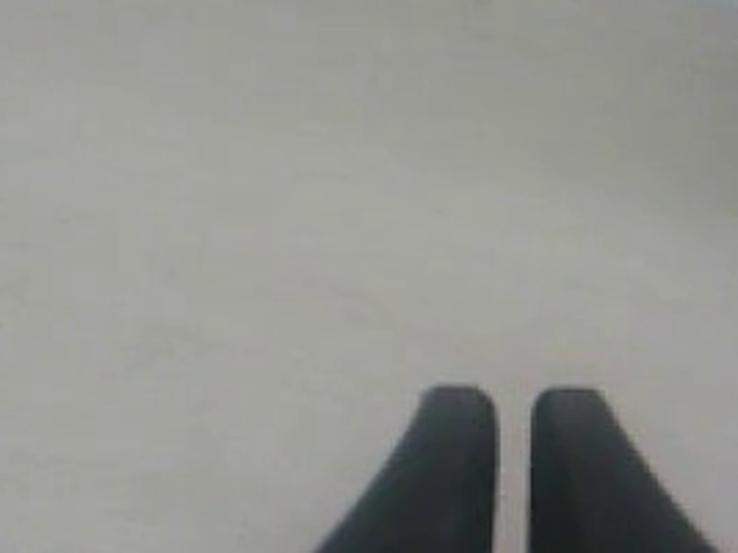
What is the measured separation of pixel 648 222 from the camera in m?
0.496

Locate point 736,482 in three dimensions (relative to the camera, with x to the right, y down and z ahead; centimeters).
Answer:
(10.7, 6.0, 39.2)

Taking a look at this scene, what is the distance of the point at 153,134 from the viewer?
51.0 centimetres

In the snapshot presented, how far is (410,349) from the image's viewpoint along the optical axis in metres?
0.427

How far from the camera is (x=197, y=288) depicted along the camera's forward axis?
1.446ft

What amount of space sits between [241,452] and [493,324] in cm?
9.7

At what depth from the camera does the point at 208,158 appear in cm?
50.0

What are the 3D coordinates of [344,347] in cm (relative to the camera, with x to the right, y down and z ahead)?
(-0.7, 2.1, 42.4)

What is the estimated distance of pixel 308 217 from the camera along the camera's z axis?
1.568 feet

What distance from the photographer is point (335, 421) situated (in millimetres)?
399

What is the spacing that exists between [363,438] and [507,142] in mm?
179

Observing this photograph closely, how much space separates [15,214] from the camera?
463 millimetres

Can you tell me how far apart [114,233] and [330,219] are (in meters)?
0.071

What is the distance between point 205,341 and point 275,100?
0.147 meters

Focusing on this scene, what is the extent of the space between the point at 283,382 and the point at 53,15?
23.9 centimetres

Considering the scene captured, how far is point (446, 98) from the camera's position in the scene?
555 mm

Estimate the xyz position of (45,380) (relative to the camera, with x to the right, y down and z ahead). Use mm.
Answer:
(-90, 28, 402)
